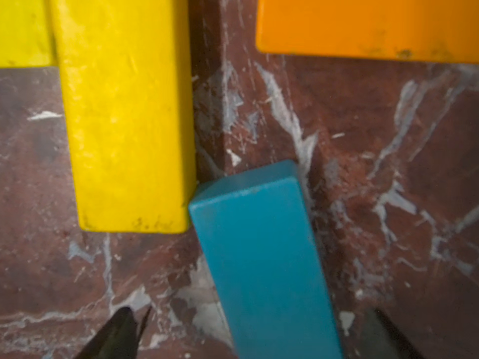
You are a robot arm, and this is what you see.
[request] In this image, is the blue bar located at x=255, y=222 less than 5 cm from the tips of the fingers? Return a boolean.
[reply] True
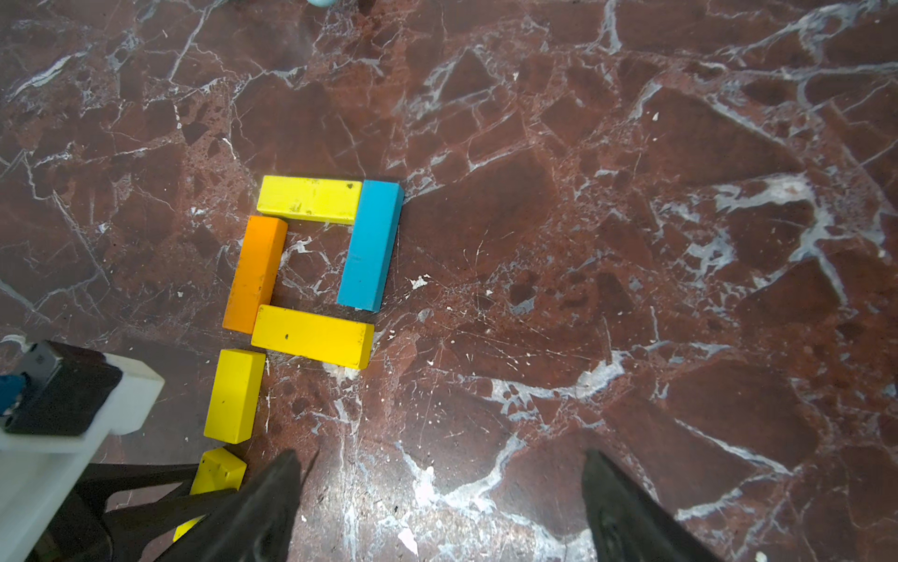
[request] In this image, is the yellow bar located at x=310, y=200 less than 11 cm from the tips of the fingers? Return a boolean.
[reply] False
